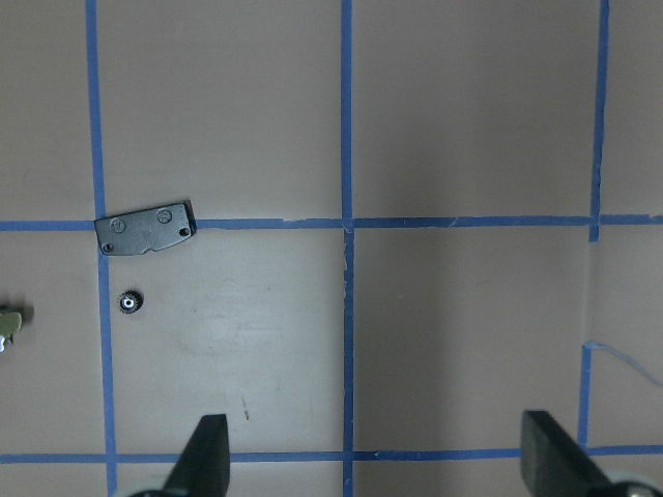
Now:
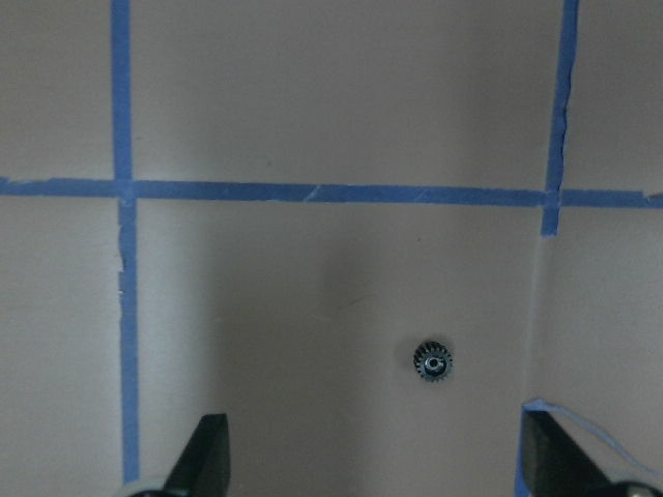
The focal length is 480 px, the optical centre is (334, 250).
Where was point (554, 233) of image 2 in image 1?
[597, 241]
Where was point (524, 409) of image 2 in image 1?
[584, 347]
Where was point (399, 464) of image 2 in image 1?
[507, 385]
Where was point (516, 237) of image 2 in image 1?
[574, 244]
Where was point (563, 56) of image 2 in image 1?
[596, 139]
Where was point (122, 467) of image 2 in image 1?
[341, 389]
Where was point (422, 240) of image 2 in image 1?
[518, 247]
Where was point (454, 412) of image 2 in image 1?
[540, 352]
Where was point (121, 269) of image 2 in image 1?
[345, 269]
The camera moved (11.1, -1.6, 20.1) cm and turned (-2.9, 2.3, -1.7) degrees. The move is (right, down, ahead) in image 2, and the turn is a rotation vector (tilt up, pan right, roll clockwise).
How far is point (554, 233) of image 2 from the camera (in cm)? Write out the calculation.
Same point in image 1: (597, 241)
Lens distortion: small
Corrected for the turn = (597, 241) rotated by (2.9, -2.3, 1.7) degrees = (573, 224)
Disparity in x = 573 - 554 = 19 px
Pixels from centre = 573 - 334 = 239 px
Depth = (focal length · move right - pixels from centre · move ahead) / disparity = (480 · 11.1 - 239 · 20.1) / 19 = (5328 - 4803.9) / 19 = 524.1 / 19 = 27.6 cm
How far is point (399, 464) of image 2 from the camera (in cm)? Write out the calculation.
Same point in image 1: (507, 385)
Lens distortion: small
Corrected for the turn = (507, 385) rotated by (2.9, -2.3, 1.7) degrees = (480, 362)
Disparity in y = 362 - 464 = -102 px
Pixels from centre = 362 - 250 = 112 px
Depth = (focal length · move down - pixels from centre · move ahead) / disparity = (480 · (-1.6) - 112 · 20.1) / (-102) = (-768 - 2251.2) / (-102) = -3019.2 / (-102) = 29.6 cm
